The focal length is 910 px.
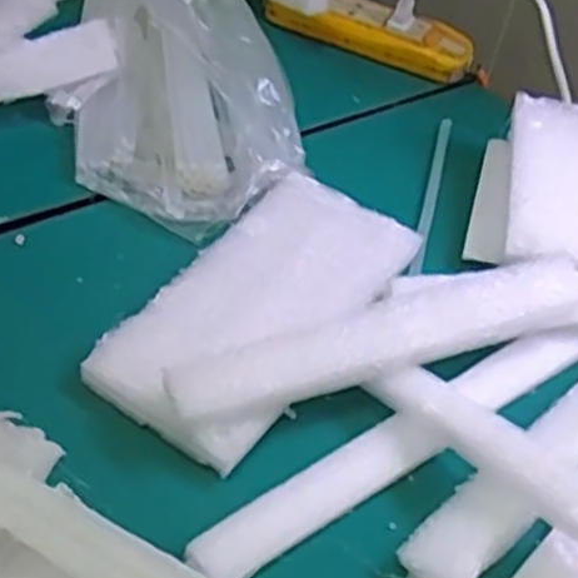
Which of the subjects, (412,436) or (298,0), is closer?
(412,436)

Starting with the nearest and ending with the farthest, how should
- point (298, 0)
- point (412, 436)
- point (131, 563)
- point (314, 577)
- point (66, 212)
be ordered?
point (131, 563), point (314, 577), point (412, 436), point (66, 212), point (298, 0)

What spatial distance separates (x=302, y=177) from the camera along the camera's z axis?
616mm

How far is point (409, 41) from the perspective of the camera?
774mm

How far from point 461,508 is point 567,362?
5.72 inches

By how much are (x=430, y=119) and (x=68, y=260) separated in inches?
12.83

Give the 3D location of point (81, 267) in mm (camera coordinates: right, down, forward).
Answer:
(-132, -14, 575)

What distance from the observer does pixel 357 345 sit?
0.481 m

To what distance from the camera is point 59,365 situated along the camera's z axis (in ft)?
1.731

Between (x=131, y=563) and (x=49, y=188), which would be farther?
(x=49, y=188)

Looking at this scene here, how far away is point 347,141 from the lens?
2.313 feet

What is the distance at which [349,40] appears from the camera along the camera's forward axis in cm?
78.7

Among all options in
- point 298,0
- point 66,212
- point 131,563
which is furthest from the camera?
point 298,0

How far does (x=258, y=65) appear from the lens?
2.332ft

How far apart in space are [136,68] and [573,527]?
474mm

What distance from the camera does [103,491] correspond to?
0.471 metres

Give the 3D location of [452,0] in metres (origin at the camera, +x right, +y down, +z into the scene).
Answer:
(0.165, -0.292, 0.949)

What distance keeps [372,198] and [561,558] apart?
0.970 ft

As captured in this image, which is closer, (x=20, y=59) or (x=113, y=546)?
(x=113, y=546)

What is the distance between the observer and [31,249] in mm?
580

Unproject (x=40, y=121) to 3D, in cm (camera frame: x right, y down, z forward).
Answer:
(-18.2, -12.2, 66.4)

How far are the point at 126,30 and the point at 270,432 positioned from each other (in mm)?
379

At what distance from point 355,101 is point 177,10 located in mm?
159
